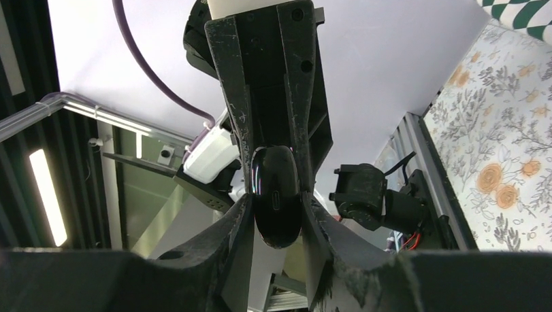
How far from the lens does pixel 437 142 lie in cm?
51.2

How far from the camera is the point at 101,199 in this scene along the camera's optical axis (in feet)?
10.791

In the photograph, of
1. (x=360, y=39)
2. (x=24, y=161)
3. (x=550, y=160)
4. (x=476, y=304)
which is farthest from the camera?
(x=24, y=161)

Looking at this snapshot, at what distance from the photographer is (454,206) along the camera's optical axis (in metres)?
0.410

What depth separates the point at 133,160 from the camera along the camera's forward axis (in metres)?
0.759

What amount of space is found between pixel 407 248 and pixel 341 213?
138 millimetres

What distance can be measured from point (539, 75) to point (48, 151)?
2918 millimetres

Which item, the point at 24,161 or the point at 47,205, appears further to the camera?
the point at 47,205

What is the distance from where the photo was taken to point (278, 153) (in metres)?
0.134

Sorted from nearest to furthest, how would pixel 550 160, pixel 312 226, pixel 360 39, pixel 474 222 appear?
pixel 312 226 < pixel 550 160 < pixel 474 222 < pixel 360 39

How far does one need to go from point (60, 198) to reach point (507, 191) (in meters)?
3.157

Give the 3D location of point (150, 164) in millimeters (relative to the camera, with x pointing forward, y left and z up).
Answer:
(791, 337, -22)

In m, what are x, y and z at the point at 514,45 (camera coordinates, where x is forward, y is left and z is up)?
(0.402, -0.330, 0.153)

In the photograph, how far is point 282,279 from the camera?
7.686 feet

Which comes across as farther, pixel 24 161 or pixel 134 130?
pixel 24 161

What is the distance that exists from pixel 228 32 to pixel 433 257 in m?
0.186

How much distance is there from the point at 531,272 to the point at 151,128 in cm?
93.2

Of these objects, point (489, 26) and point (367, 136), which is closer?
point (489, 26)

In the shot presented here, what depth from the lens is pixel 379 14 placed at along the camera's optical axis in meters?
0.595

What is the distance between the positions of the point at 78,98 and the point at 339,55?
0.747 m

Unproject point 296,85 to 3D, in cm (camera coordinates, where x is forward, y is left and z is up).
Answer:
(18.1, -1.3, 4.3)

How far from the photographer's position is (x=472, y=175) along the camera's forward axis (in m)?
0.393

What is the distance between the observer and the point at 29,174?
7.207 ft
